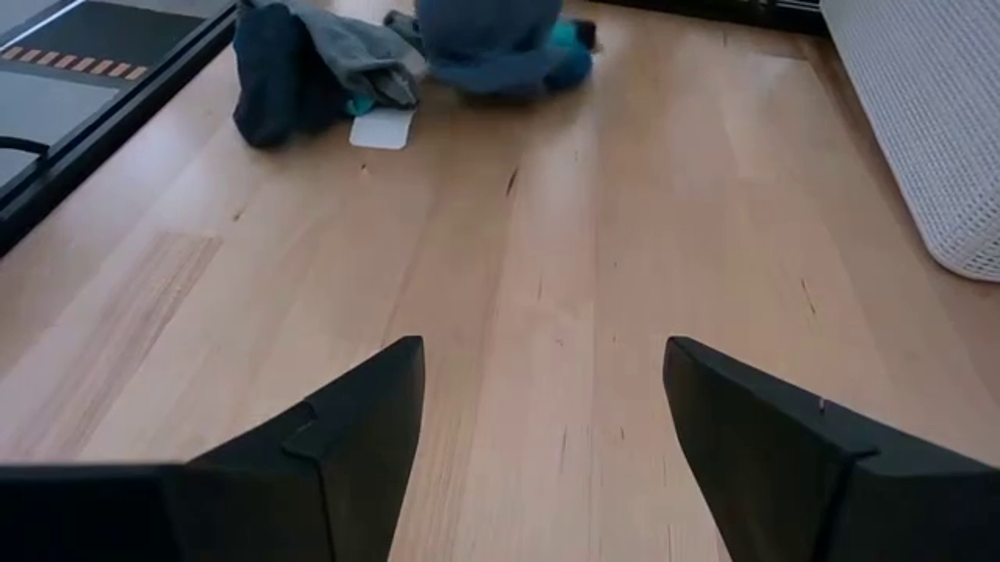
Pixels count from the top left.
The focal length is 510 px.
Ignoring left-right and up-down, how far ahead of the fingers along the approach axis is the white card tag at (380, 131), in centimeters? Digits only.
25.0
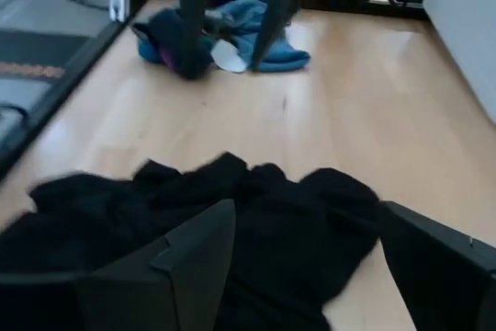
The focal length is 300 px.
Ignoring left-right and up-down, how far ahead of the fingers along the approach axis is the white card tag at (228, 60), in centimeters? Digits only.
32.5
